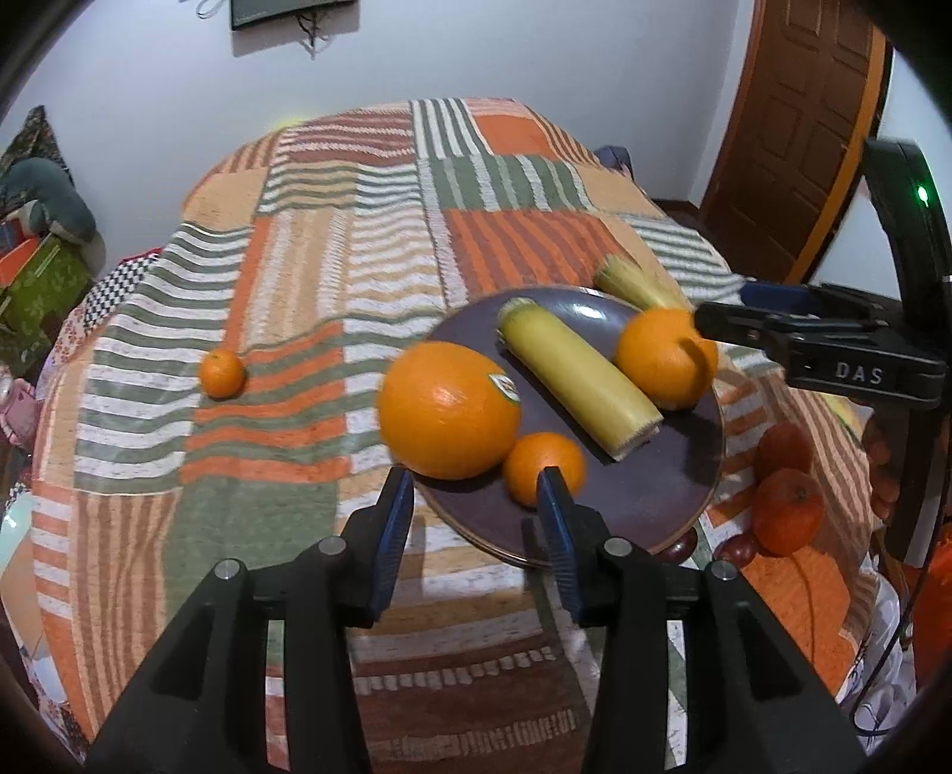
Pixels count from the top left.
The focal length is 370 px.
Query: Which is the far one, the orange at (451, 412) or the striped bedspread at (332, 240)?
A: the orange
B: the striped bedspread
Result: B: the striped bedspread
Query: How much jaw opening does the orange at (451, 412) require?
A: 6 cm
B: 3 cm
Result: A: 6 cm
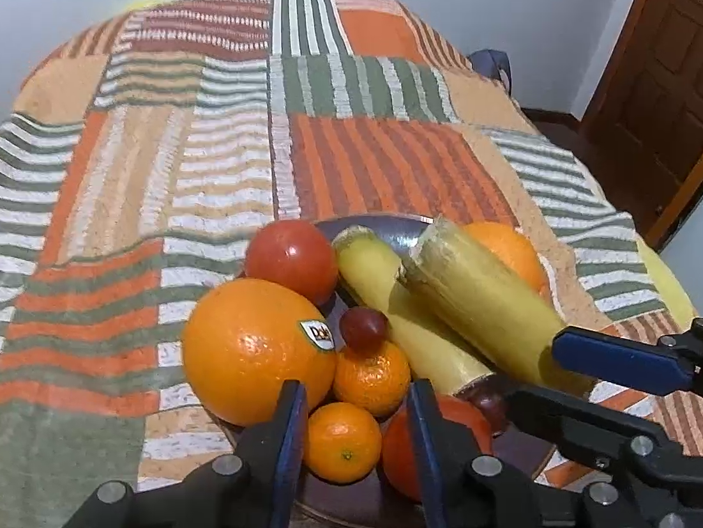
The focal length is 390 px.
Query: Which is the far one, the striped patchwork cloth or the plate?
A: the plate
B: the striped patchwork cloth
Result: B: the striped patchwork cloth
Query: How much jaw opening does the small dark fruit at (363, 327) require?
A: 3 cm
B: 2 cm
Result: B: 2 cm
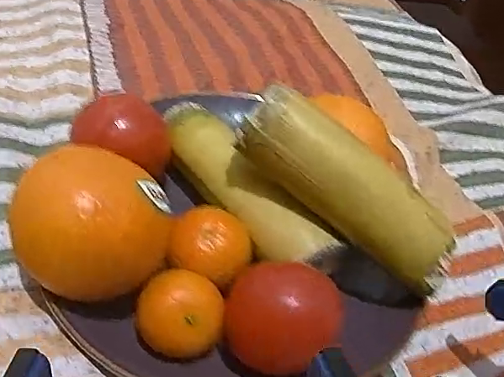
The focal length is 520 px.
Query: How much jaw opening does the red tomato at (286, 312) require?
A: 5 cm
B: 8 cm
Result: A: 5 cm
